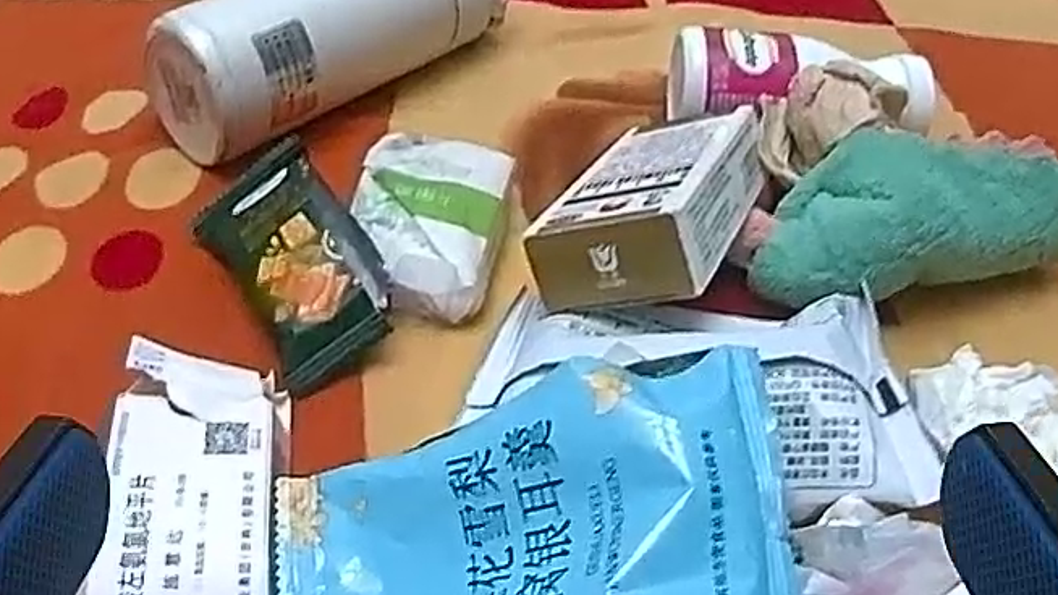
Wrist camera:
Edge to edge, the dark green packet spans 4.4 centimetres.
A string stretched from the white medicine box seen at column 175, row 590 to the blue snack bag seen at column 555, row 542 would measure 9.1 centimetres.
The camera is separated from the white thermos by 38.6 centimetres.
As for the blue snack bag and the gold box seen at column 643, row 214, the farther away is the gold box.
